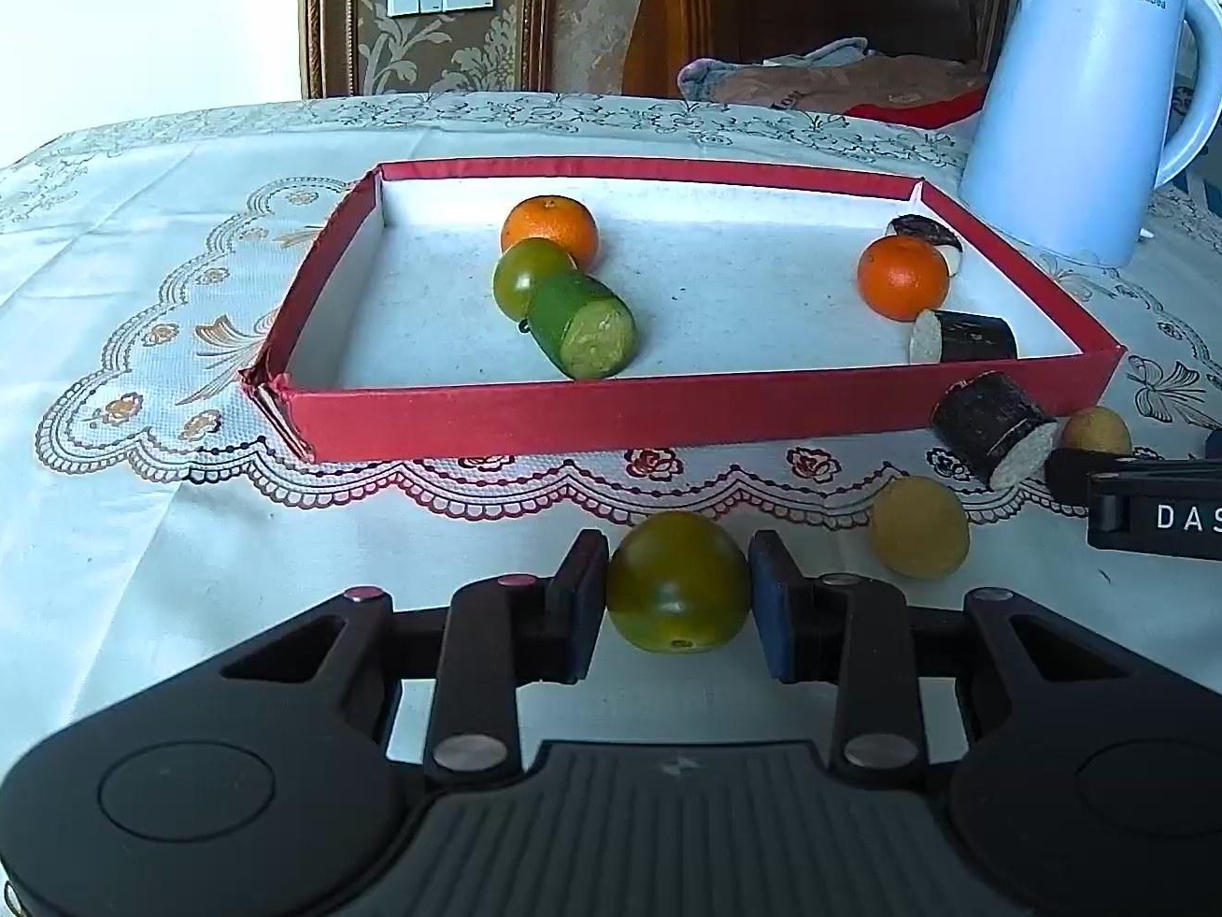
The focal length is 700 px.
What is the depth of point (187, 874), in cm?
3.5
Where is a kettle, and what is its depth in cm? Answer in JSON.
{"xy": [1078, 103], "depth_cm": 39.3}
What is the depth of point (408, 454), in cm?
20.4
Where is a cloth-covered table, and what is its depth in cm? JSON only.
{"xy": [125, 280], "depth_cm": 27.8}
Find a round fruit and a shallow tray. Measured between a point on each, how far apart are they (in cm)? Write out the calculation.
Round fruit: pixel (529, 276), depth ≈ 26.0 cm
Shallow tray: pixel (686, 411), depth ≈ 21.7 cm
Difference in the image plane ≈ 7.6 cm
Depth difference = 26.0 - 21.7 = 4.3 cm
Distance = sqrt(difference in the image plane^2 + depth difference^2) = sqrt(7.6^2 + 4.3^2) = 8.7 cm
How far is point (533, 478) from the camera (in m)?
0.211
